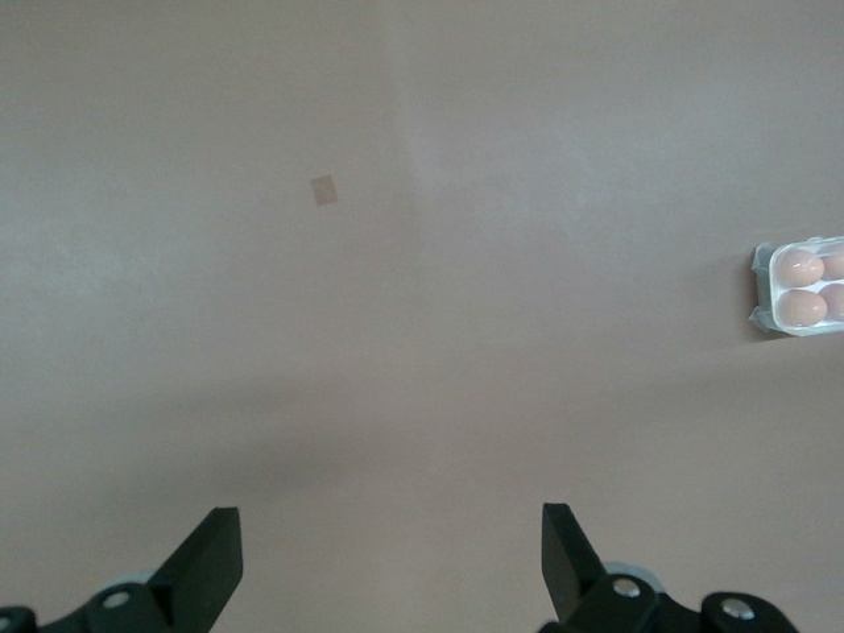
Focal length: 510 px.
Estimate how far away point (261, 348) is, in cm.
57.2
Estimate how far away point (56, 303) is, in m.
0.56
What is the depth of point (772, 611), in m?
0.10
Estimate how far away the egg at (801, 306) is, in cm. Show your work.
Real size ≈ 3.8 cm
Edges: (801, 290), (801, 326)
Apparent size = 326 - 290 = 36 px
Distance = focal length × real size / apparent size = 510 × 3.8 / 36 = 53.8 cm
